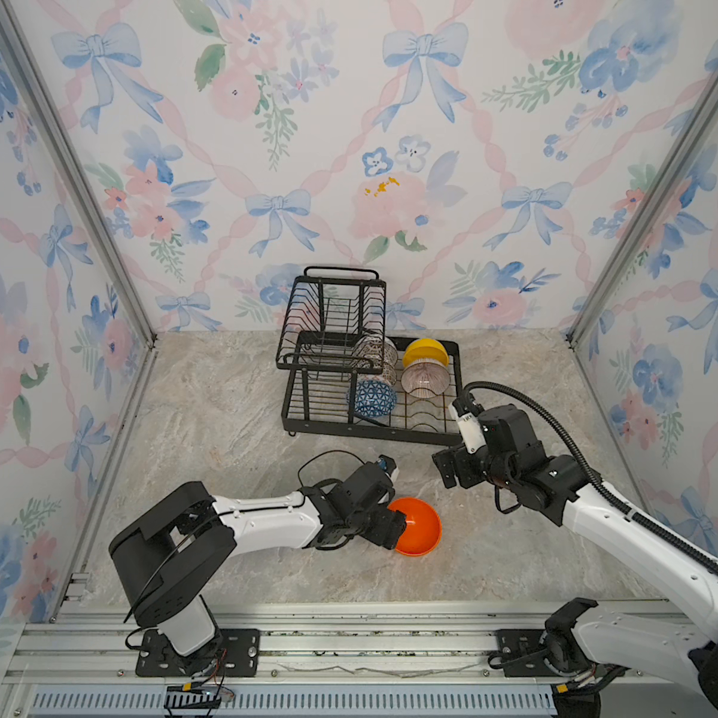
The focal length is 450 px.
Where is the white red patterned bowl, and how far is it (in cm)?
(380, 356), 84.6 cm
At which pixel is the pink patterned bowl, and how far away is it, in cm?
(425, 378), 109.8 cm
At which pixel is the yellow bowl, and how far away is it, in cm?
(422, 348), 107.3 cm
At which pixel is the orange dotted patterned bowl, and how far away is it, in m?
(382, 368), 0.843 m
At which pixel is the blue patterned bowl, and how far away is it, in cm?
(375, 399), 105.7 cm
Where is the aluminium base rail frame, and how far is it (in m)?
(312, 659), 0.756 m
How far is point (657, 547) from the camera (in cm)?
47.5
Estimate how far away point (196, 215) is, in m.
1.000
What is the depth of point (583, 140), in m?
0.874
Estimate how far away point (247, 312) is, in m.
1.210
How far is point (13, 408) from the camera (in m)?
0.734
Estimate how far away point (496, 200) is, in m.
0.973
